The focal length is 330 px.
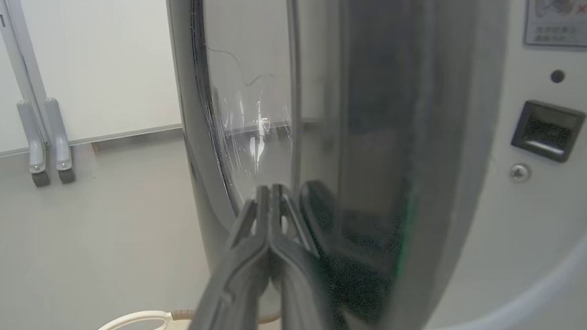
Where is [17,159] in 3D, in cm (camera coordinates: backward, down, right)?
(-109.3, -1.8, -97.4)

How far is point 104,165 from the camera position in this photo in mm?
1111

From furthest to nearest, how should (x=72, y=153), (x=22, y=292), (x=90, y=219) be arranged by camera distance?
(x=72, y=153)
(x=90, y=219)
(x=22, y=292)

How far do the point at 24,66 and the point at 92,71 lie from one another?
19.8 centimetres

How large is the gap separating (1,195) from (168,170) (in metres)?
0.483

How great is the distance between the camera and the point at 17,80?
0.975 metres

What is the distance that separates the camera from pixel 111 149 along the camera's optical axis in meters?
1.232

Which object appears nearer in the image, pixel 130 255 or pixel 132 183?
pixel 130 255

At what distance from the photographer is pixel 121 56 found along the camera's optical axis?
105.0cm

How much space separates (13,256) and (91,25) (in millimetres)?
702

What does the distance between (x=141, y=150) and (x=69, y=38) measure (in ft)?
1.485

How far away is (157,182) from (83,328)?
52.4cm

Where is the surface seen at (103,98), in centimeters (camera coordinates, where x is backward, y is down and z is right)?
(-109.0, -22.9, -65.4)

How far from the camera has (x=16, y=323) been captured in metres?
0.545

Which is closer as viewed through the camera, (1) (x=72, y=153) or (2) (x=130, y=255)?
(2) (x=130, y=255)

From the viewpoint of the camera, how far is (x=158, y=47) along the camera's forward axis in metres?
1.082

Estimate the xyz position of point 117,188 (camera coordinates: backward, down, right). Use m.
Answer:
(-0.977, 0.073, -0.535)

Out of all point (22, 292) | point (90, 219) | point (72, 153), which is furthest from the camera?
point (72, 153)

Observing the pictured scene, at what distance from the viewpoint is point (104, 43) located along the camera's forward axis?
1.015 m

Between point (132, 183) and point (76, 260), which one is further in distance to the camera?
point (132, 183)

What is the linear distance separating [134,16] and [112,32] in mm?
88

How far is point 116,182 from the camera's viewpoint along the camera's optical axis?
3.305ft

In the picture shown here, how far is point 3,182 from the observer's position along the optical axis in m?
0.970
